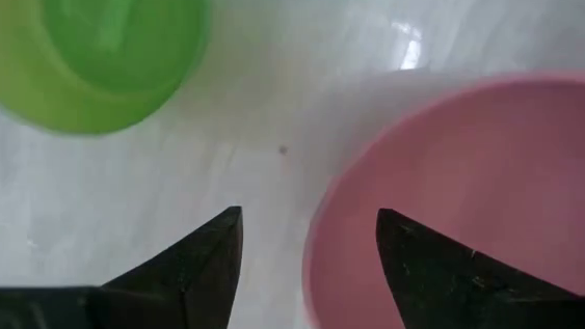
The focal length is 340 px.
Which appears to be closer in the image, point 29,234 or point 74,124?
point 74,124

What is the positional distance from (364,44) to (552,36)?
0.093m

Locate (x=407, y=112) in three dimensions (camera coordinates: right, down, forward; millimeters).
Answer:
(63, -28, 186)

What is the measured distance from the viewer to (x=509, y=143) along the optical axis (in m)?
0.181

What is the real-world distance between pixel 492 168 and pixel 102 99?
211mm

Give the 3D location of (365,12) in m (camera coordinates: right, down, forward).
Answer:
(0.037, -0.078, 0.173)

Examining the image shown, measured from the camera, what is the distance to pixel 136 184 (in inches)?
8.11

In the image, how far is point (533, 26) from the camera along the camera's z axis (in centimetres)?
17.2

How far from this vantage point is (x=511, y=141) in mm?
180

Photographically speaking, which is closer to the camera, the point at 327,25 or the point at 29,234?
the point at 327,25

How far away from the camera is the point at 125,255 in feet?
0.726

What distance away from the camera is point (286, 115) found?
190mm

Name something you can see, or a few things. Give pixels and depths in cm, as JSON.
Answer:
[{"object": "pale pink bowl", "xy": [463, 204], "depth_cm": 19.4}]

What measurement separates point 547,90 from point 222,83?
0.536 ft

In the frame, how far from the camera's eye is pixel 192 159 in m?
0.200

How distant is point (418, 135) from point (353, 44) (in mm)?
59

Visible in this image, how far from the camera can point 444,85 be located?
181mm
